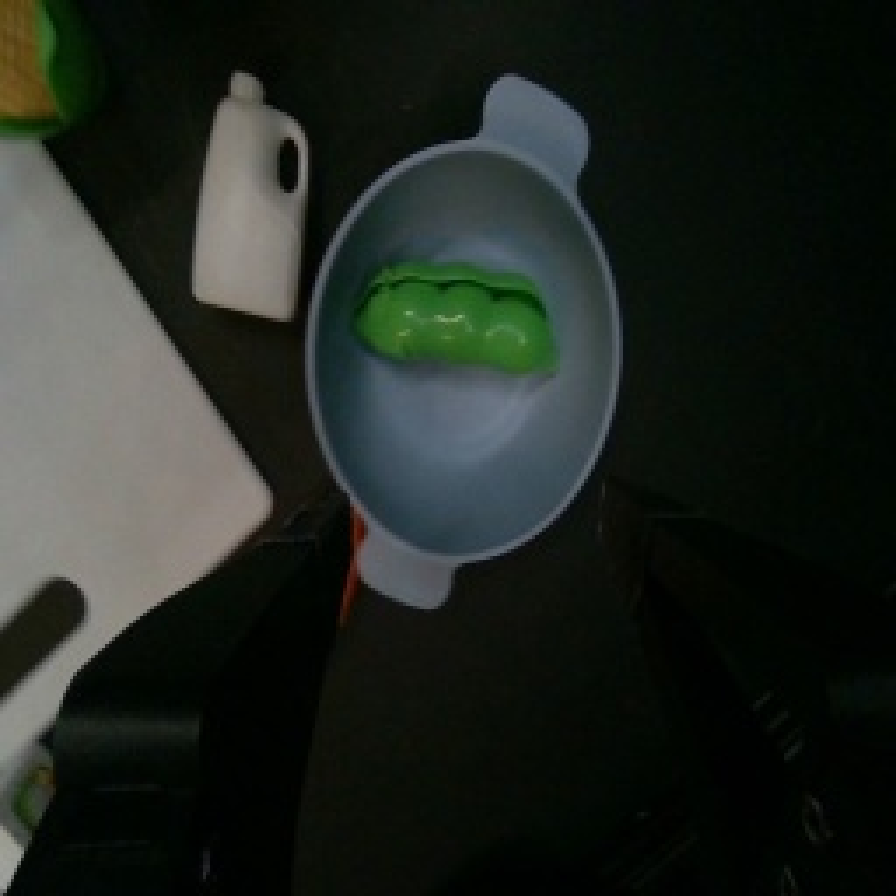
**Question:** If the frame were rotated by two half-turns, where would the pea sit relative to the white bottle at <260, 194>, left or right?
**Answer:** Right

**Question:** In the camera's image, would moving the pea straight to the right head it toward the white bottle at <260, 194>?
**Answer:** No

